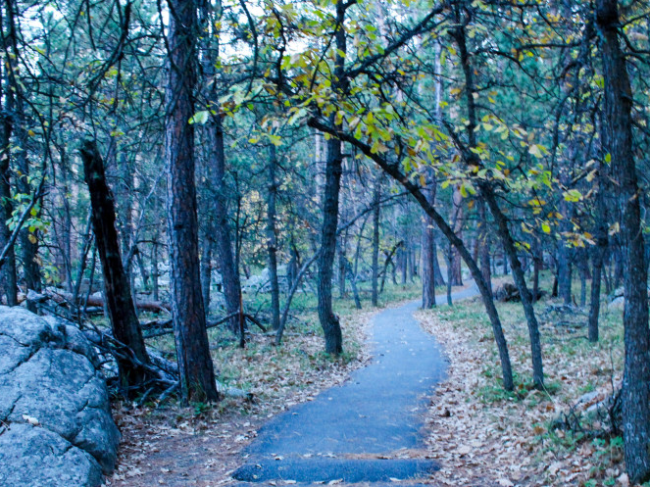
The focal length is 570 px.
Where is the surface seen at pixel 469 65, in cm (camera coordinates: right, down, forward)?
(241, -295, 946)

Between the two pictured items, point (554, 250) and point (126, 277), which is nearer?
point (126, 277)

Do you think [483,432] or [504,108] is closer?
[483,432]

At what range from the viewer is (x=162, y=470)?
6521 millimetres

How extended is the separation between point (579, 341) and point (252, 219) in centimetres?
1490

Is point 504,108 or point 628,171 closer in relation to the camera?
point 628,171

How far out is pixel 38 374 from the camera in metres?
6.82

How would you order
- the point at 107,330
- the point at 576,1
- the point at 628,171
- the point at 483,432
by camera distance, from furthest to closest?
the point at 107,330, the point at 483,432, the point at 576,1, the point at 628,171

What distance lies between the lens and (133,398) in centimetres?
896

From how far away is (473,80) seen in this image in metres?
10.2

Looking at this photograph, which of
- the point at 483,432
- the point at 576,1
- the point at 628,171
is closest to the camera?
the point at 628,171

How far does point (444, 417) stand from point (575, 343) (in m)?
6.27

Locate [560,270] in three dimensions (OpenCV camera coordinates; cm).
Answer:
(1029, 120, 2405)

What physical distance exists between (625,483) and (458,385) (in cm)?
597

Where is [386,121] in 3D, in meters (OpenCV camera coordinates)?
(0.76, -1.45, 6.89)

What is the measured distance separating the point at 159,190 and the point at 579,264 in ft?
60.9

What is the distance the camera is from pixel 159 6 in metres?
4.11

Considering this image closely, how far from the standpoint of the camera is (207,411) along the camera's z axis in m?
8.61

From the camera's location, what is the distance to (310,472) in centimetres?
627

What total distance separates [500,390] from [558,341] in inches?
217

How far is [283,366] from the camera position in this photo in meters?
12.8

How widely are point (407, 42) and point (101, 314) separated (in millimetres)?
14462

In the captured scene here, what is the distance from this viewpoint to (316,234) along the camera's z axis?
22.0m
